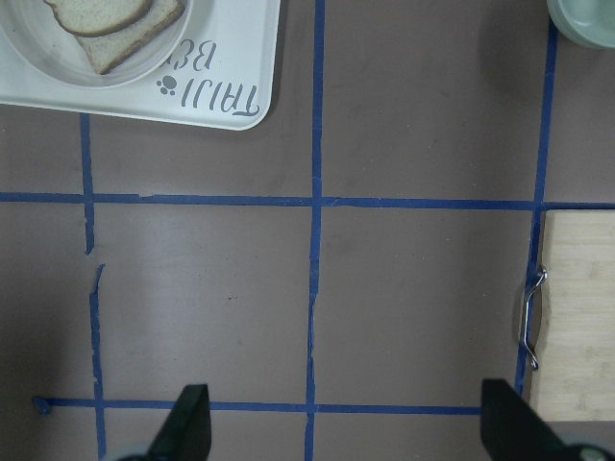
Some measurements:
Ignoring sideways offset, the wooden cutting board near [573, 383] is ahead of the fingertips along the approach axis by 31.7 cm.
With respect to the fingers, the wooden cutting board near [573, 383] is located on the right.
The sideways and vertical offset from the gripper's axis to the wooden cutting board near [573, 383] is 27.8 cm to the right and 14.7 cm down.
